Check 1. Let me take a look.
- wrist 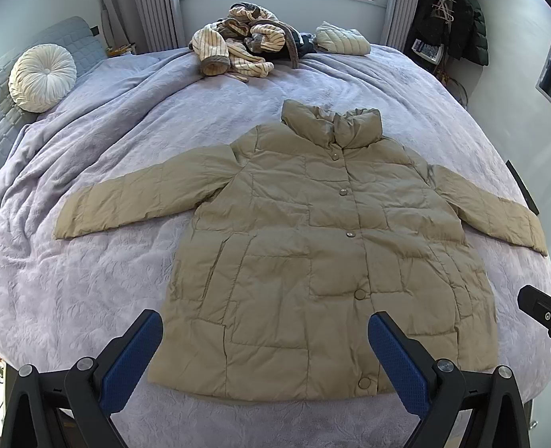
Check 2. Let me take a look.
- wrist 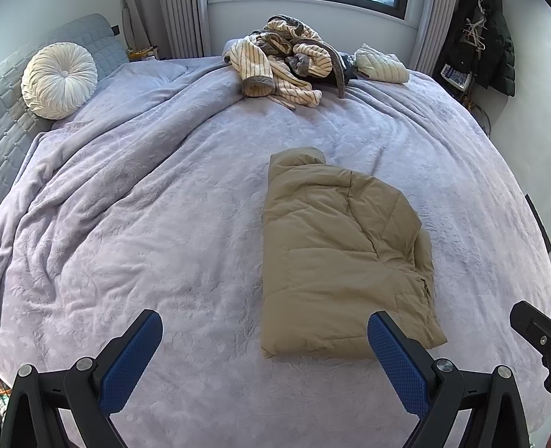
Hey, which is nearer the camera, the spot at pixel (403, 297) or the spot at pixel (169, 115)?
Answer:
spot at pixel (403, 297)
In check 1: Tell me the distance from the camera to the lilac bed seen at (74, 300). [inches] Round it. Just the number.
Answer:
13
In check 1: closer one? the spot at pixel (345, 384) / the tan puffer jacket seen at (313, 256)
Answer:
spot at pixel (345, 384)
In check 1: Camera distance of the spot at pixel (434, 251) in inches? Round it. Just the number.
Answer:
14
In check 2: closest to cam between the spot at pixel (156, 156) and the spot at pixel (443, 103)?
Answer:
spot at pixel (156, 156)
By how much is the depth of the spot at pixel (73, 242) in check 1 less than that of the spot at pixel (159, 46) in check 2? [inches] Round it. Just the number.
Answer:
39
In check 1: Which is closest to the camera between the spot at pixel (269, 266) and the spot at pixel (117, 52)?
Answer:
spot at pixel (269, 266)
